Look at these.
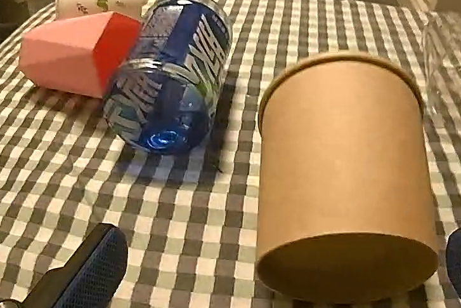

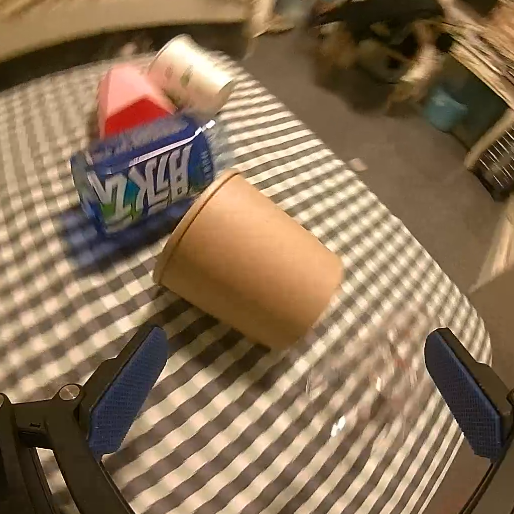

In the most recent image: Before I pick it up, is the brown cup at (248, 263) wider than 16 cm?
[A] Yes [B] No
B
